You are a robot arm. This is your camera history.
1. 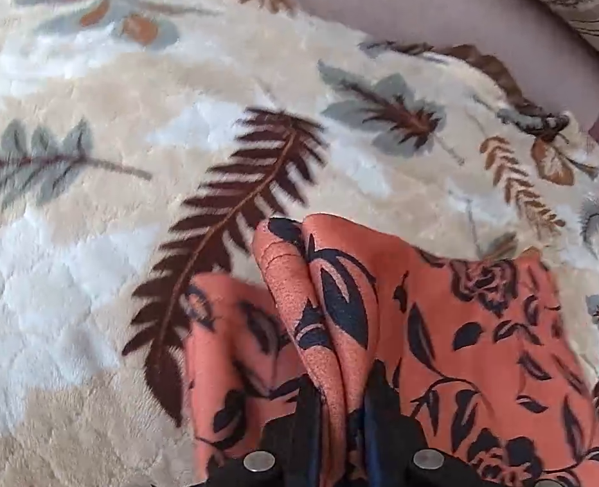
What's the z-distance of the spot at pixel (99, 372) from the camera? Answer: 14.0 cm
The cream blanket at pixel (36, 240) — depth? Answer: 15.4 cm
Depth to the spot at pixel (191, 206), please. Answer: 20.2 cm
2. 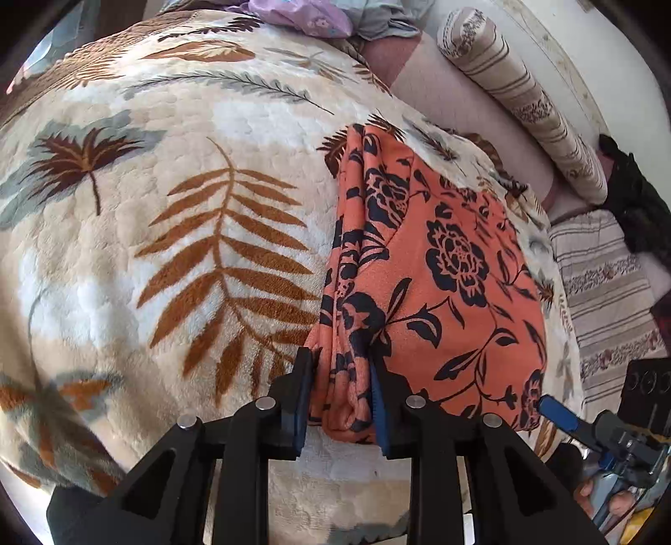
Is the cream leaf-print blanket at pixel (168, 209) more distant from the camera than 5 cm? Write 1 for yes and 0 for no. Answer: 1
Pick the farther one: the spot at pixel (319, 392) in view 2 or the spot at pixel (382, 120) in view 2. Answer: The spot at pixel (382, 120) in view 2
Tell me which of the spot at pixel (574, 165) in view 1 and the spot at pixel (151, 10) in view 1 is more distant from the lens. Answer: The spot at pixel (574, 165) in view 1
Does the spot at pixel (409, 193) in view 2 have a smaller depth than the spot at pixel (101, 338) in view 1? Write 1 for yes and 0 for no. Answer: 0
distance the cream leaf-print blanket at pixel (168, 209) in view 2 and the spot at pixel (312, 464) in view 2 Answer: 16.1 cm
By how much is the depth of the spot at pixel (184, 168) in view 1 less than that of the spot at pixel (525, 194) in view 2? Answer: 33.6 cm
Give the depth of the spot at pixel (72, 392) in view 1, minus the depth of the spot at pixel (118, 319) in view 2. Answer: 4.5 cm
